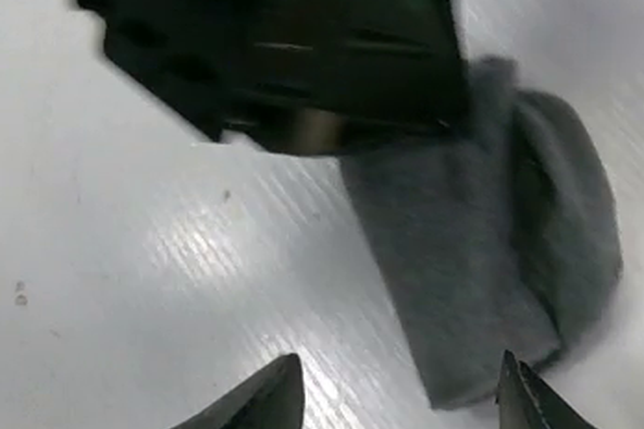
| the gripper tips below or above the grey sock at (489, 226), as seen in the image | Below. |
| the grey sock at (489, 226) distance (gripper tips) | 6.6 centimeters. |
